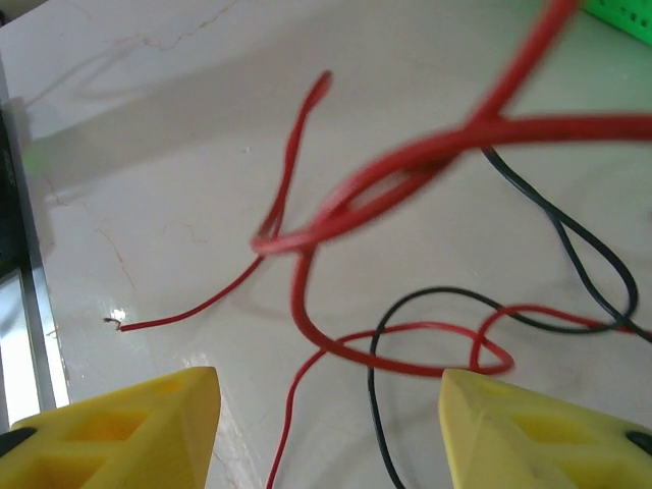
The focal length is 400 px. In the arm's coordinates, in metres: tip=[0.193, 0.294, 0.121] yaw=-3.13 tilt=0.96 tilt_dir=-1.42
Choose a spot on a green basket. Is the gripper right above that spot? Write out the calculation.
Green basket: pixel (630, 15)
Going straight down, the gripper lands at: (374, 418)
Error right in the picture ≈ 0.165 m
Error up in the picture ≈ 0.215 m
Picture right, in the arm's axes = (cos(yaw), sin(yaw)) = (cos(-3.13), sin(-3.13)) = (-1.000, -0.012)
Picture up, in the arm's axes = (-sin(yaw), cos(yaw)) = (0.012, -1.000)
Move = error right × picture right + error up × picture up = 0.165 × (-1.000, -0.012) + 0.215 × (0.012, -1.000) = (-0.162, -0.217) m
Goal = tip + move = (0.193, 0.294) + (-0.162, -0.217) = (0.031, 0.077) m
Length of the move = √((-0.162)² + (-0.217)²) = 0.271 m
Lined up (within 0.02 m)? 0.271 ≥ 0.02, so no
